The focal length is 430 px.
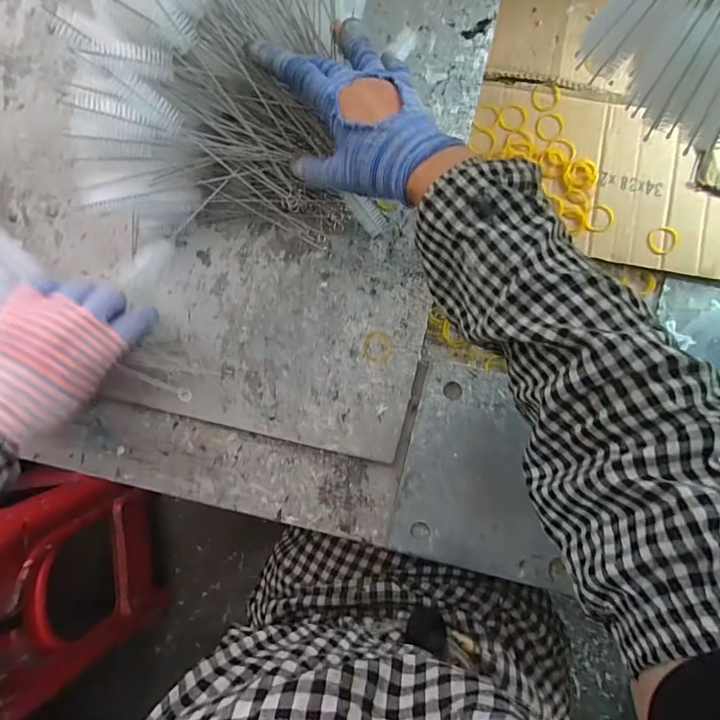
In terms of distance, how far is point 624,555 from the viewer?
21.5cm

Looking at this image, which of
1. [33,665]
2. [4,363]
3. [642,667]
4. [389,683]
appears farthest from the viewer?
[33,665]

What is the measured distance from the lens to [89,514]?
0.86 meters

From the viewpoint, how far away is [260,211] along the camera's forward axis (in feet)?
1.37

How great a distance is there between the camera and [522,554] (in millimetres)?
423

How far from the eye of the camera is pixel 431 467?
1.393 feet

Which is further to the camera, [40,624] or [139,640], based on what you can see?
[139,640]

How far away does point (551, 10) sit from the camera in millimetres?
451

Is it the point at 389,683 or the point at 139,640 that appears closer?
the point at 389,683

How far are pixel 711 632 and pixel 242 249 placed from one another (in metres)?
0.43

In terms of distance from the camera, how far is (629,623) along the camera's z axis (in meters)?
0.21

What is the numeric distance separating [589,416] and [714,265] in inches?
12.24

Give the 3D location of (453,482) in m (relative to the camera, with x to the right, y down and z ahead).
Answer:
(0.091, 0.120, 0.424)

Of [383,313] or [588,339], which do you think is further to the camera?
[383,313]

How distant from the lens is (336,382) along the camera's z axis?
42.3 centimetres

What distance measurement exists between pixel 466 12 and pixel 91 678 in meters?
1.17

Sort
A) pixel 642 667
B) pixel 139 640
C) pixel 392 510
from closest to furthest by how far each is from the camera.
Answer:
pixel 642 667 < pixel 392 510 < pixel 139 640

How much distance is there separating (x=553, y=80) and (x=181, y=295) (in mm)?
434

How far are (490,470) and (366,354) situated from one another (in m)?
0.17

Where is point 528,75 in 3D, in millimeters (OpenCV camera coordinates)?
(174, -294, 446)

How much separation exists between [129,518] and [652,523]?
1.03 meters

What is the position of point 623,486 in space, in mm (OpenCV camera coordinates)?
(136, 65, 222)

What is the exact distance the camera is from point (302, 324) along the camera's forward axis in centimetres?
42.6
